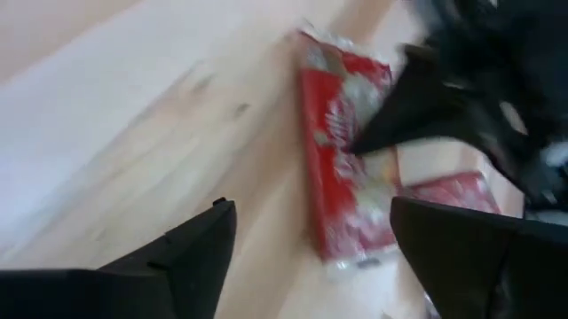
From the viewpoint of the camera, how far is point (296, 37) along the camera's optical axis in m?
0.247

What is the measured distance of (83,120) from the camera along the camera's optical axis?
0.134 m

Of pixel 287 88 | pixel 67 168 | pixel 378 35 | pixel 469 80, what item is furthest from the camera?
pixel 378 35

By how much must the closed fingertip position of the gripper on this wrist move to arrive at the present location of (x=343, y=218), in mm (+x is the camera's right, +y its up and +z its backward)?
(30, -20, -93)

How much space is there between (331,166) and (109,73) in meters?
0.146

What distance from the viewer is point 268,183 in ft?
0.626

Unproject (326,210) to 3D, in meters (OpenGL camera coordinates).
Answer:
(0.027, -0.033, -0.197)

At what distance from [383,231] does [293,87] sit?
13.2 centimetres

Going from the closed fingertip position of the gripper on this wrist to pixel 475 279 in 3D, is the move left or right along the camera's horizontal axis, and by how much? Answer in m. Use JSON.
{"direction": "right", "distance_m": 0.033}

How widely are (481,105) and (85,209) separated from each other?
0.720 ft

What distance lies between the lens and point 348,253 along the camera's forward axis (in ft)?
0.654

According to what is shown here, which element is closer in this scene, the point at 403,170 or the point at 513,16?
the point at 513,16

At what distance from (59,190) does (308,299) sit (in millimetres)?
151

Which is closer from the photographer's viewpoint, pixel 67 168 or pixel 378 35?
pixel 67 168

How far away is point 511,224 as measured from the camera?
2.57 inches

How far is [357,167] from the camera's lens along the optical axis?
8.63 inches

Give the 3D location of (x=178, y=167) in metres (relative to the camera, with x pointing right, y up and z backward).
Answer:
(-0.059, -0.003, -0.157)

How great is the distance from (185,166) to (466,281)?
13.7cm

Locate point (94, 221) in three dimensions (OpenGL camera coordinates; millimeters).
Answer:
(-86, -27, -128)

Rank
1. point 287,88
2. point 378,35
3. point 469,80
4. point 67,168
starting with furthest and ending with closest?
1. point 378,35
2. point 287,88
3. point 469,80
4. point 67,168

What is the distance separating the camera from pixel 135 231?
13.6cm

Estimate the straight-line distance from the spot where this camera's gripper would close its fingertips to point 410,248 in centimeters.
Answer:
3.6

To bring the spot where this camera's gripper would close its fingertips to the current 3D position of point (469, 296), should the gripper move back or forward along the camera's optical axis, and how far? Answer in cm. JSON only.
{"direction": "back", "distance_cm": 4.3}

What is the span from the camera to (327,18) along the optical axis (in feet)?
0.921

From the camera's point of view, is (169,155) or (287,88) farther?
(287,88)

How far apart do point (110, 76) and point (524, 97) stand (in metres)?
0.228

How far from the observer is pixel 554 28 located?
0.148 metres
